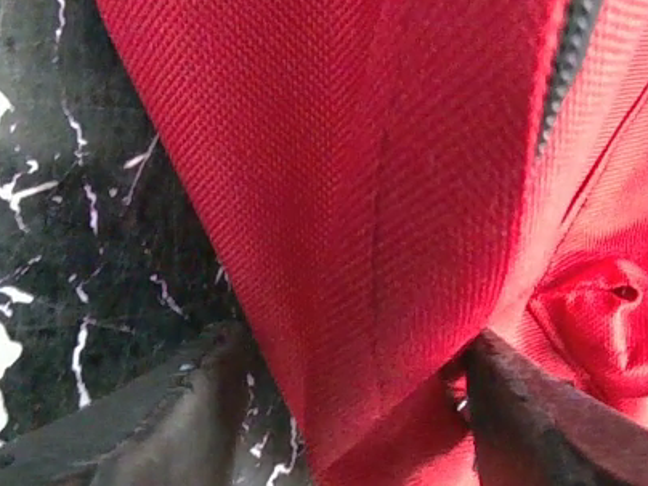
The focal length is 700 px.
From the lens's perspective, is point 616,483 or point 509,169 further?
point 509,169

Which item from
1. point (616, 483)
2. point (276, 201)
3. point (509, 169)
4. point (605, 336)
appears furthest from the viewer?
point (605, 336)

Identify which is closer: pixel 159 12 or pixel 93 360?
pixel 159 12

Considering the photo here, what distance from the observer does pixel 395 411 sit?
12.8 cm

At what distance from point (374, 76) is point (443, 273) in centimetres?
3.1

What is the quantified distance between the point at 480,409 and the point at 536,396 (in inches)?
0.86

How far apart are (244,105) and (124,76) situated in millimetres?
24

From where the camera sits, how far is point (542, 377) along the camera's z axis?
0.107 meters

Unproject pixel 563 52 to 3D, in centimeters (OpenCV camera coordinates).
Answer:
(3.0, -2.4, 8.4)

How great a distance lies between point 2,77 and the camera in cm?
10.9

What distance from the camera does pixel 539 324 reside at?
7.35 inches

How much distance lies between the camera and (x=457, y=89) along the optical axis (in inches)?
3.57

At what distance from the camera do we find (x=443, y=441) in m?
0.138

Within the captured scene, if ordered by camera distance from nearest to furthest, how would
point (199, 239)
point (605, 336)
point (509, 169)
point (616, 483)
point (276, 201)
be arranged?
point (616, 483), point (509, 169), point (276, 201), point (199, 239), point (605, 336)

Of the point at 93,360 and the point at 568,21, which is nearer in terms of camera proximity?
the point at 568,21

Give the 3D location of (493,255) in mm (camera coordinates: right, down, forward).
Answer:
(25, 2, 100)

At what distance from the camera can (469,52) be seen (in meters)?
0.088

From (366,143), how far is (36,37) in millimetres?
54

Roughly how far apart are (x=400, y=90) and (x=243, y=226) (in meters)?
0.040

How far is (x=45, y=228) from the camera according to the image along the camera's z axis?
0.121m

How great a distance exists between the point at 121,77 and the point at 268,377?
7.7cm

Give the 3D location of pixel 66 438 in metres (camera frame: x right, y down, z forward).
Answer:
(-0.031, 0.024, 0.085)

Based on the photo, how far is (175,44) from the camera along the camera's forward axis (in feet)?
0.360
